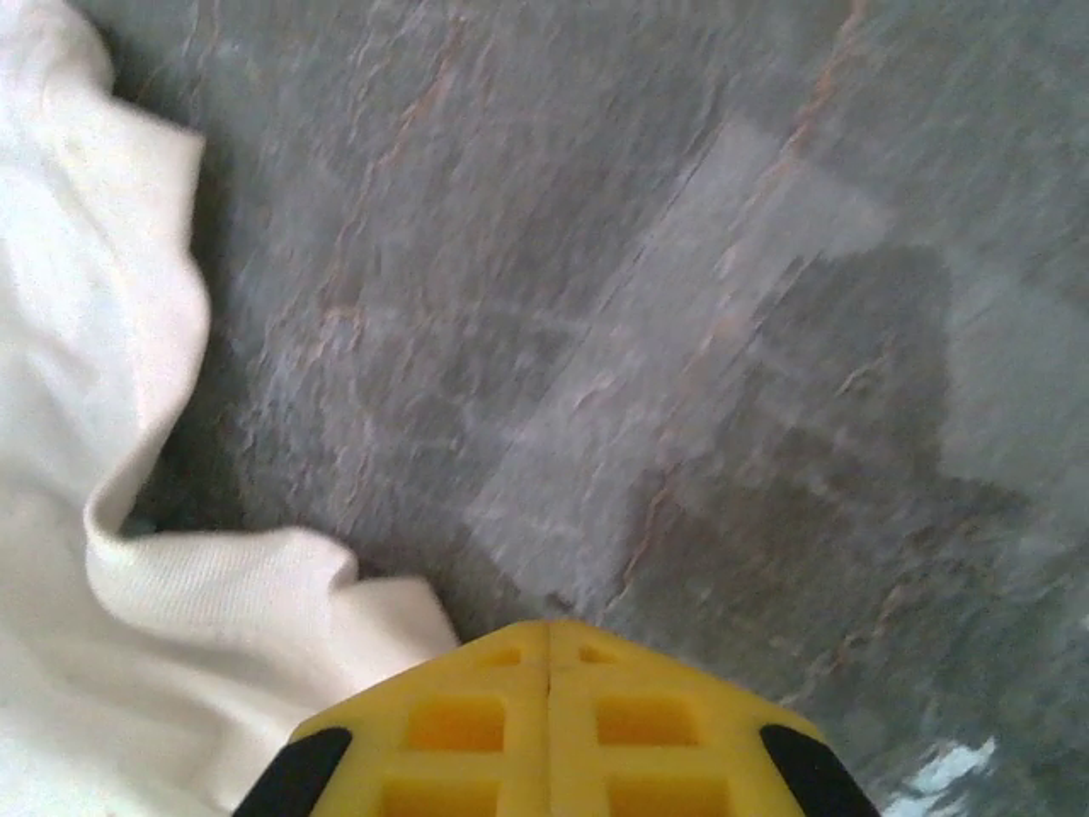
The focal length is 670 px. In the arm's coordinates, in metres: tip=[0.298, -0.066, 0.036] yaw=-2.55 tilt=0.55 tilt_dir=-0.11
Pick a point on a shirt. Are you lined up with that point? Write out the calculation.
Shirt: at (102, 681)
Where the gripper would land: (608, 596)
Offset right in the picture ≈ -0.097 m
Offset up in the picture ≈ -0.025 m
Picture right, in the arm's axes = (cos(yaw), sin(yaw)) = (cos(-2.55), sin(-2.55)) = (-0.830, -0.558)
Picture up, in the arm's axes = (-sin(yaw), cos(yaw)) = (0.558, -0.830)
Move = offset right × picture right + offset up × picture up = -0.097 × (-0.830, -0.558) + (-0.025) × (0.558, -0.830) = (0.067, 0.075) m
New position = tip + move = (0.298, -0.066) + (0.067, 0.075) = (0.365, 0.009) m
Distance to move = √(0.067² + 0.075²) = 0.101 m
Lined up (within 0.02 m)? 0.101 ≥ 0.02, so no
